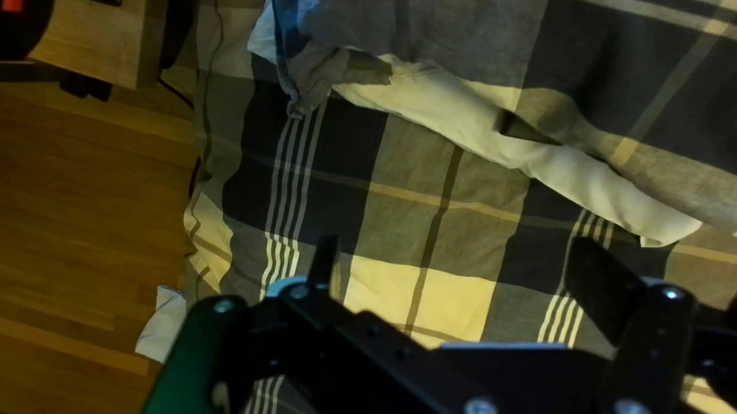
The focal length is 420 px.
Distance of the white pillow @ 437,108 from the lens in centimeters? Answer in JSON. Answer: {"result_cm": 36.7}
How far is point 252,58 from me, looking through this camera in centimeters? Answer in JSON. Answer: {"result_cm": 43.7}
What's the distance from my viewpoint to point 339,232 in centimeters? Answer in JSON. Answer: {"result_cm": 44.4}
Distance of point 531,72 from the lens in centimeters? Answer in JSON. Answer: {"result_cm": 23.4}
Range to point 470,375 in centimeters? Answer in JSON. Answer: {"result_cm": 8.6}
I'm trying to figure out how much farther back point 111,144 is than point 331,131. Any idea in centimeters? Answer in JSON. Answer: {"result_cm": 71.7}
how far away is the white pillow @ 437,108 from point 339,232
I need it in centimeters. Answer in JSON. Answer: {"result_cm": 16.3}
